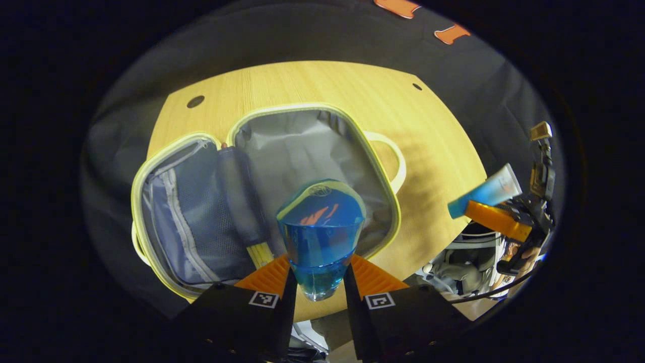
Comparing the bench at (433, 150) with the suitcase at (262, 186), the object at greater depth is the bench.
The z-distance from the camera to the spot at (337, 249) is 80 millimeters.
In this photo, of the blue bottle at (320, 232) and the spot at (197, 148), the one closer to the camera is the blue bottle at (320, 232).
